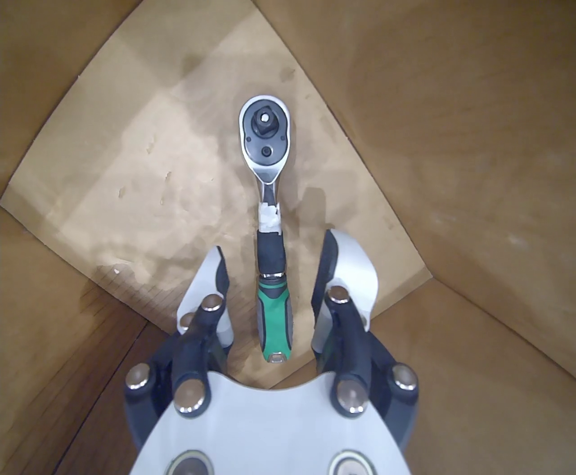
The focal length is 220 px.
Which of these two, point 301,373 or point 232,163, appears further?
point 301,373

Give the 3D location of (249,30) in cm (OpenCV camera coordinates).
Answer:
(-1.9, -12.7, 12.0)

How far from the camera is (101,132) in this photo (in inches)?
5.25

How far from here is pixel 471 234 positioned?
4.19 inches

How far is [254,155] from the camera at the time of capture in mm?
130

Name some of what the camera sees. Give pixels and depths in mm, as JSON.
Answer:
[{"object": "ratchet wrench", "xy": [266, 134], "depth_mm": 126}]

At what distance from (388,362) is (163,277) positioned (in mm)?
168

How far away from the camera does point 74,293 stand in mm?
153

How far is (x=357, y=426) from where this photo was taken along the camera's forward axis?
53mm

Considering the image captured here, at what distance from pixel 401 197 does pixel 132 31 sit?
7.77 inches

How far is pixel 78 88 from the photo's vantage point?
12.1 cm

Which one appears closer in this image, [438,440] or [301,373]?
[438,440]

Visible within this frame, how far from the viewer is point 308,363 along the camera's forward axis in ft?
0.748

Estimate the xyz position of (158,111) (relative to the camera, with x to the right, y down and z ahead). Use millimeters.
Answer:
(-78, -83, 133)

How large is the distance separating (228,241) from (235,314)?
0.070 m

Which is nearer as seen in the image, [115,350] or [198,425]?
[198,425]

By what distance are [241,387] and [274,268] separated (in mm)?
107

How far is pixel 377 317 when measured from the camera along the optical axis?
21.2 centimetres
